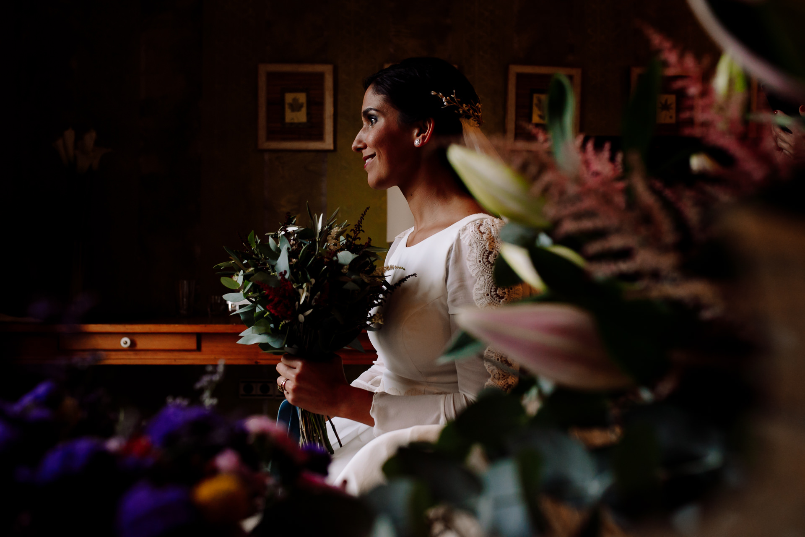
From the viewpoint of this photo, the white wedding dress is 1207 mm away.
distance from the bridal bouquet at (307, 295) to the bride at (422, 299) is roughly 233 mm
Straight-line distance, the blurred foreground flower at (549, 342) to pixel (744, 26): 235 mm.
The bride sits 1225 mm from the camera.
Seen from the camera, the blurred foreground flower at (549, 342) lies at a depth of 437 mm.
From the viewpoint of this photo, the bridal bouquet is 1091 mm away.
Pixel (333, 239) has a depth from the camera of 1166 mm.
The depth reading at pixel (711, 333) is 449 mm.
